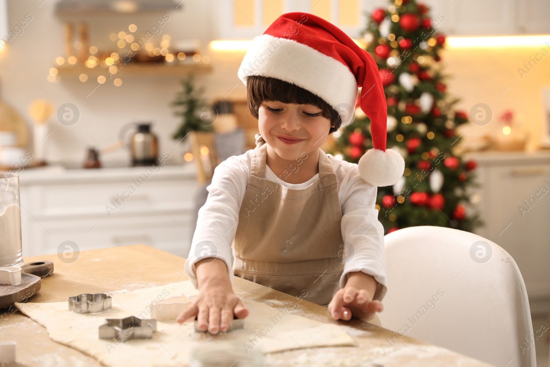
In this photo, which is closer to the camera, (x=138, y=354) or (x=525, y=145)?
(x=138, y=354)

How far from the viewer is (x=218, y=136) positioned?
2.87m

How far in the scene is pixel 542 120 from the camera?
341cm

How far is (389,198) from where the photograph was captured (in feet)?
7.80

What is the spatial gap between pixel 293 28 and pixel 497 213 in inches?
90.1

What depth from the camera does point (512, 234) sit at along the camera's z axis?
9.35 ft

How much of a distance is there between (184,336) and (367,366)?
24cm

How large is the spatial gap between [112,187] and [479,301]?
7.55 ft

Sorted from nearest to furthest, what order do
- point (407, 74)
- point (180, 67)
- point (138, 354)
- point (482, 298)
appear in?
point (138, 354), point (482, 298), point (407, 74), point (180, 67)

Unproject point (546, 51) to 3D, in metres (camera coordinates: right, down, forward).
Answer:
(1.86, -0.90, 3.46)

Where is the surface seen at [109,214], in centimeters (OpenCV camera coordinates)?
(-92, 17, 279)

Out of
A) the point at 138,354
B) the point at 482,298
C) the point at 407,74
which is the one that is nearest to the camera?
the point at 138,354

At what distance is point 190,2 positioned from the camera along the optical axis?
10.6 feet

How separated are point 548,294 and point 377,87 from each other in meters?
2.47

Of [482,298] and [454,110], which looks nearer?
[482,298]

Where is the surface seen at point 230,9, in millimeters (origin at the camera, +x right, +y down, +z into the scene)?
(-267, -1053, 3055)

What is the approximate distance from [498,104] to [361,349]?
128 inches

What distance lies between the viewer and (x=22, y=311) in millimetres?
762

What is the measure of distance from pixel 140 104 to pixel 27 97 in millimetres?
672

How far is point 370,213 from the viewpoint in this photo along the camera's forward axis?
934 mm

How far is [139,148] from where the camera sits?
2.94 m

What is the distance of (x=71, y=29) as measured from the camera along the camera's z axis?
305 cm

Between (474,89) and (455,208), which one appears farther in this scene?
(474,89)
